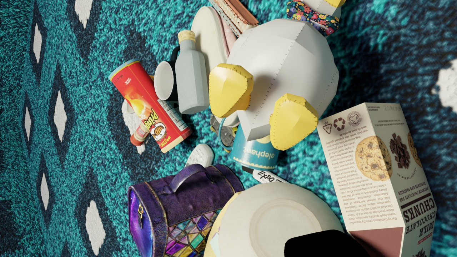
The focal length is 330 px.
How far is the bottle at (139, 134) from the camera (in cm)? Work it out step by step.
Opposite edges: (146, 127), (132, 144)
Actual size across the view ≈ 6.3 cm
Size in the image = √((146 - 132)² + (144 - 127)²) = 22 px
Distance from the camera = focal length × actual size / size in the image = 330 × 6.3 / 22 = 94.5 cm
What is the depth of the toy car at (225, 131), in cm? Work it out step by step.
Opposite edges: (211, 114), (229, 152)
Actual size across the view ≈ 8.7 cm
Size in the image = √((229 - 211)² + (152 - 114)²) = 42 px
Distance from the camera = focal length × actual size / size in the image = 330 × 8.7 / 42 = 68.4 cm
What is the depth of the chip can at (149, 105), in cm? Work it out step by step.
Opposite edges: (121, 65), (178, 144)
Actual size across the view ≈ 22.7 cm
Size in the image = √((178 - 121)² + (144 - 65)²) = 97 px
Distance from the camera = focal length × actual size / size in the image = 330 × 22.7 / 97 = 77.2 cm
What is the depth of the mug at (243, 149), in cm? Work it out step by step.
Opposite edges: (218, 135), (277, 158)
Actual size across the view ≈ 11.0 cm
Size in the image = √((277 - 218)² + (158 - 135)²) = 63 px
Distance from the camera = focal length × actual size / size in the image = 330 × 11.0 / 63 = 57.6 cm
